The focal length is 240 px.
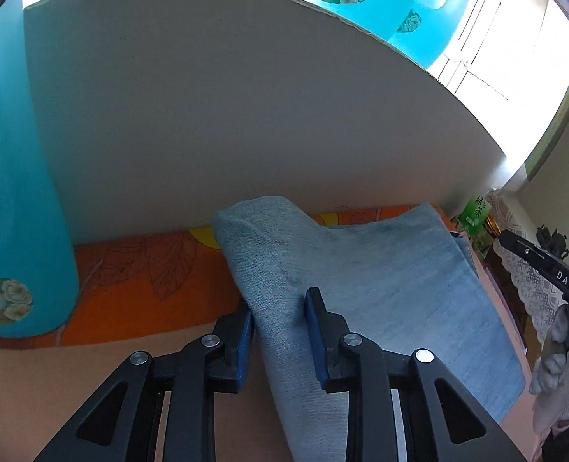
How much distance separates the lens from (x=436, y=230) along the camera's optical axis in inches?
8.60

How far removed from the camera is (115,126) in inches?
4.07

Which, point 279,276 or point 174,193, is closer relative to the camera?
point 279,276

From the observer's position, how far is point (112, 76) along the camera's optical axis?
82 millimetres

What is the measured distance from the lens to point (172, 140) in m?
0.13

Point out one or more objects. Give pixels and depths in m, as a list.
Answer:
- orange-patterned strip (148, 263): 0.157 m
- pants (362, 286): 0.160 m

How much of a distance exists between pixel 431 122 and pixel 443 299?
19.9 cm

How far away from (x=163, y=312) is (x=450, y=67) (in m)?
1.92

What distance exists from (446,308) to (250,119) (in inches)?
8.68

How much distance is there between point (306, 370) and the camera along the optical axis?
4.03 inches

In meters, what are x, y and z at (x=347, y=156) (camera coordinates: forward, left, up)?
(0.211, -0.059, 0.070)

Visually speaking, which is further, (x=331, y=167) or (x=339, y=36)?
(x=331, y=167)

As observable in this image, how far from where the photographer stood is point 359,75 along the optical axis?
152 mm

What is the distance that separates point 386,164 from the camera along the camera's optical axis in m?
0.25

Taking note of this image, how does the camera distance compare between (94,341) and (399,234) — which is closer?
(94,341)

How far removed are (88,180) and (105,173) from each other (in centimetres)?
1.4

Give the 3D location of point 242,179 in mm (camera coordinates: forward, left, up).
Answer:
(181, 32, 40)

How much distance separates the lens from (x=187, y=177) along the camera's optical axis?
0.16 metres
